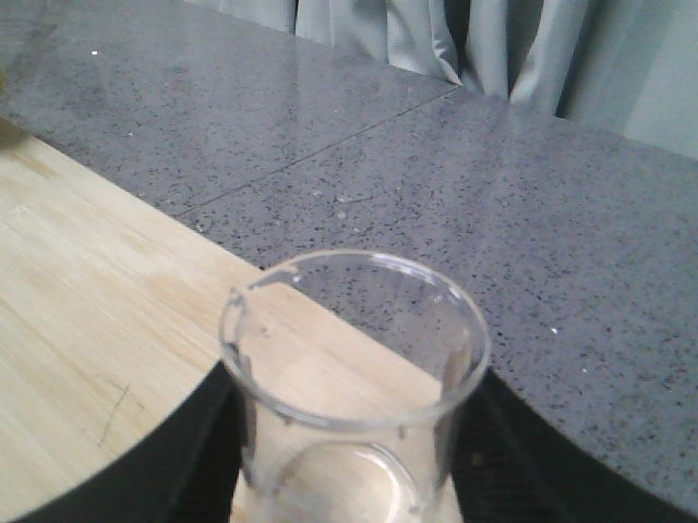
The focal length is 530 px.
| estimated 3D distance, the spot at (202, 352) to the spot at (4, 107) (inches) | 11.1 |
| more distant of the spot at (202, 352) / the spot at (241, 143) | spot at (241, 143) |
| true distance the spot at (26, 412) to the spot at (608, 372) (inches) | 7.7 |
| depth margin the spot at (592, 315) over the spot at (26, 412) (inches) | 3.4 |
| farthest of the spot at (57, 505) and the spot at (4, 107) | spot at (4, 107) |
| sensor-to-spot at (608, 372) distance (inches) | 8.1 |
